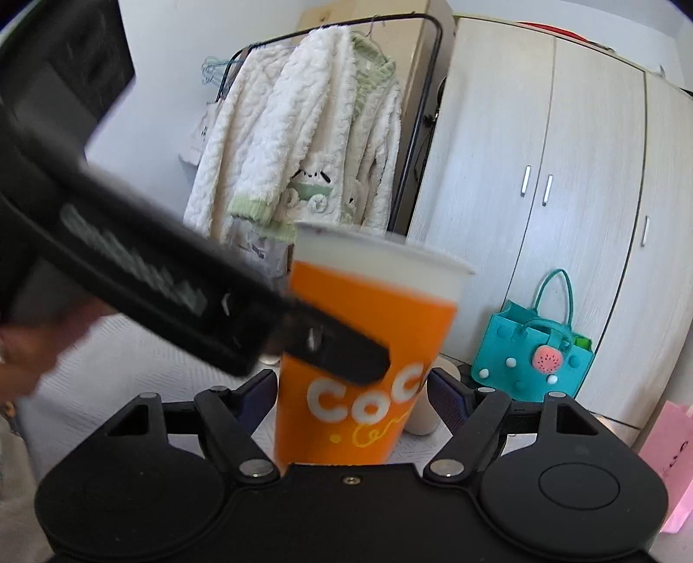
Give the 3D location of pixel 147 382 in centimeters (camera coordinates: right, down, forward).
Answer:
(-17.9, 7.0, 23.9)

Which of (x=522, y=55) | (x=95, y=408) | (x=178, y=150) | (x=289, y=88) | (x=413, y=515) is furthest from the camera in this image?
(x=178, y=150)

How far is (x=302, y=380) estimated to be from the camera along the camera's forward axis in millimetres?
116

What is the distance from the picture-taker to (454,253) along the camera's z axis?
93.7cm

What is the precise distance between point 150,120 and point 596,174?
5.388ft

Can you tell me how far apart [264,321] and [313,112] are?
0.750 metres

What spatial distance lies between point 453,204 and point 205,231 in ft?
2.457

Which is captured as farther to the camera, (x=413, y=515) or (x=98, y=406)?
(x=98, y=406)

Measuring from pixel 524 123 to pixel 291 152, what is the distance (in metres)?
0.710

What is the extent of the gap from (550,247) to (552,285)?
0.112 metres

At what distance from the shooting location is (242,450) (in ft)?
0.203

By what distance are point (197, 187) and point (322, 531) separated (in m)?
0.985

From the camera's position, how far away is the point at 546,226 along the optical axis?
2.623 feet

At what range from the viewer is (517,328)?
2.286 feet

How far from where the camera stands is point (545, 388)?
679 millimetres

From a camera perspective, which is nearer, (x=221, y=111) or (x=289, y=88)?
(x=289, y=88)

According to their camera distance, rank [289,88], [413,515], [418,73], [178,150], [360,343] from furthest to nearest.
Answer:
[178,150]
[418,73]
[289,88]
[360,343]
[413,515]

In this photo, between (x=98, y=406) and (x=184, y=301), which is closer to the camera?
(x=184, y=301)

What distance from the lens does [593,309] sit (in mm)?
762

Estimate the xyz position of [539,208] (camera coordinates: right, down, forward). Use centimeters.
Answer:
(56.4, -27.9, 80.1)

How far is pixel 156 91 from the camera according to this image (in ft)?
3.075

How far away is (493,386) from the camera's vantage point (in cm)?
75.8

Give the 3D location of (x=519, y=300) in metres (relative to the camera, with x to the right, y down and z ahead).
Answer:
(0.511, -0.007, 0.866)
